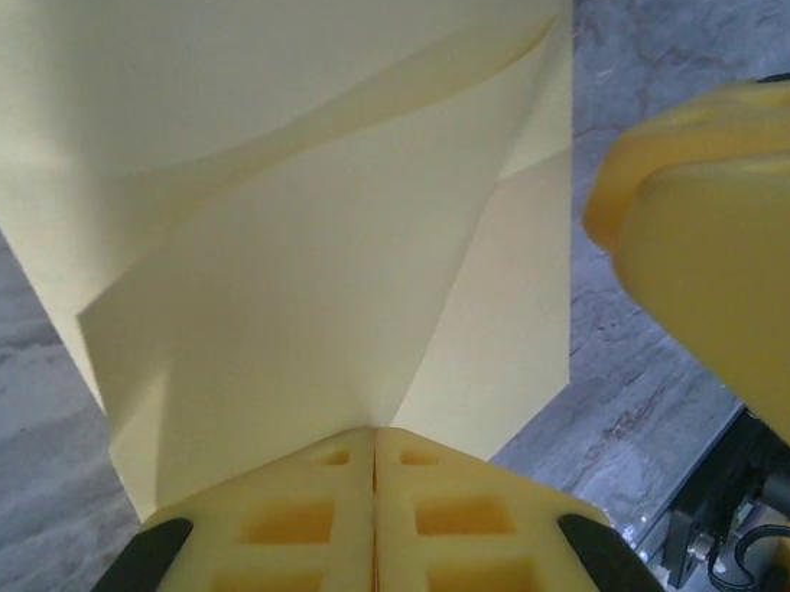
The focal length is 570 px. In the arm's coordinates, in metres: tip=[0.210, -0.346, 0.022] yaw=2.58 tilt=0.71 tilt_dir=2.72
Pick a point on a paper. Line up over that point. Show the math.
Paper: at (237, 119)
Going straight down, the gripper lands at: (361, 452)
Offset right in the image ≈ -0.015 m
Offset up in the image ≈ 0.056 m
Image right, in the arm's axes = (cos(yaw), sin(yaw)) = (cos(2.58), sin(2.58)) = (-0.846, 0.533)
Image up, in the arm's axes = (-sin(yaw), cos(yaw)) = (-0.533, -0.846)
Move = offset right × image right + offset up × image up = -0.015 × (-0.846, 0.533) + 0.056 × (-0.533, -0.846) = (-0.017, -0.055) m
New position = tip + move = (0.210, -0.346) + (-0.017, -0.055) = (0.193, -0.401) m
Distance to move = √((-0.017)² + (-0.055)²) = 0.058 m
Lined up already (within 0.02 m)? 0.058 ≥ 0.02, so no
